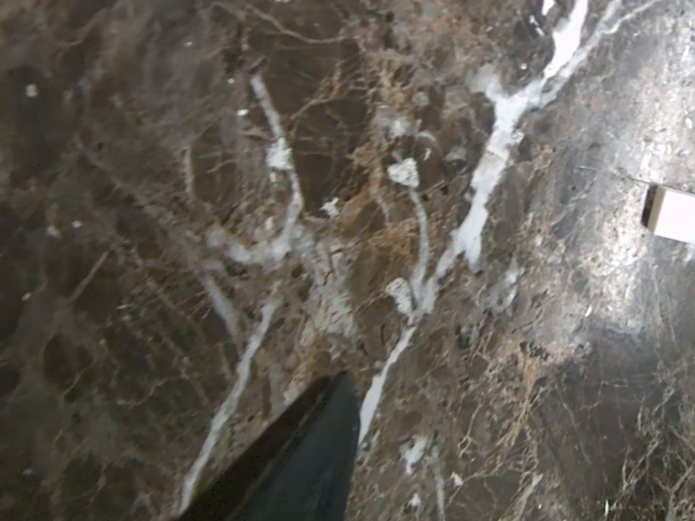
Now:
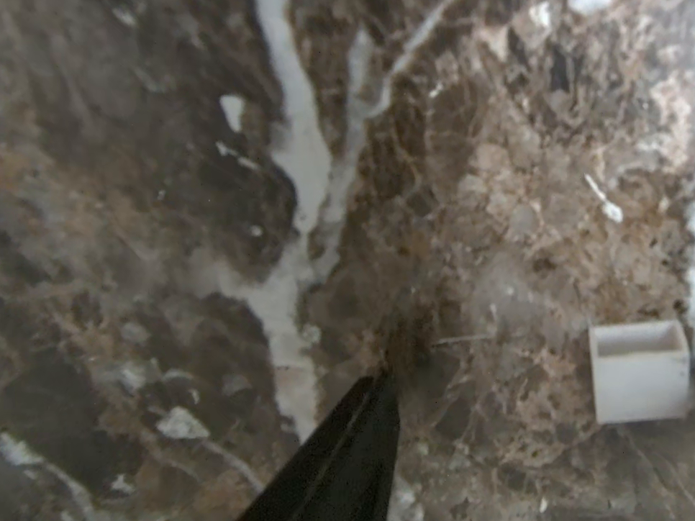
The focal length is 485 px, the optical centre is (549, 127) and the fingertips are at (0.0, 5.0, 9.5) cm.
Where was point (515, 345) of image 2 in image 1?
[618, 183]
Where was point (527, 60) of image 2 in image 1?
[678, 37]
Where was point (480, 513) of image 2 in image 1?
[549, 306]
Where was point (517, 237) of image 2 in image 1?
[642, 119]
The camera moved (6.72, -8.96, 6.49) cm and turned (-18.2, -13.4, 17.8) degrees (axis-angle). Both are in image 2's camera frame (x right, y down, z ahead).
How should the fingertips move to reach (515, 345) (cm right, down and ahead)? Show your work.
Match in image 1: (618, 183)
Lens distortion: small
With the camera's turn undone = (618, 183) rotated by (18.2, 13.4, -17.8) degrees = (732, -17)
Parallax in y = -17 - 345 = -362 px
Pixels from centre = -17 - 127 = -144 px
Depth = (focal length * move down - pixels from centre * move ahead) / parallax = (485 * (-8.96) - (-144) * 6.49) / (-362) = (-4345.6 - (-934.56)) / (-362) = -3411.04 / (-362) = 9.4 cm
Right of the camera: about -0.7 cm
Down from the camera: about 4.0 cm
Offset = (right, down, depth) - fingertips = (-0.7, 4.0, 9.4) - (0.0, 5.0, 9.5) = (-0.7, -1.0, -0.1) cm
Would closing now pinch that exact spot? yes
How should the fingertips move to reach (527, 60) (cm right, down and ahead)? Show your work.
Match in image 1: (678, 37)
Lens distortion: small
With the camera's turn undone = (678, 37) rotated by (18.2, 13.4, -17.8) degrees = (767, -222)
Parallax in y = -222 - 60 = -282 px
Pixels from centre = -222 - 127 = -349 px
Depth = (focal length * move down - pixels from centre * move ahead) / parallax = (485 * (-8.96) - (-349) * 6.49) / (-282) = (-4345.6 - (-2265.01)) / (-282) = -2080.59 / (-282) = 7.4 cm
Right of the camera = (x - centre x) * depth / focal length = (527 - 549) * 7.4 / 485 = -0.3 cm
Down from the camera = (y - centre y) * depth / focal length = (60 - 127) * 7.4 / 485 = -1.0 cm
Offset = (right, down, depth) - fingertips = (-0.3, -1.0, 7.4) - (0.0, 5.0, 9.5) = (-0.3, -6.0, -2.1) cm
Would closing now pinch that exact spot? no
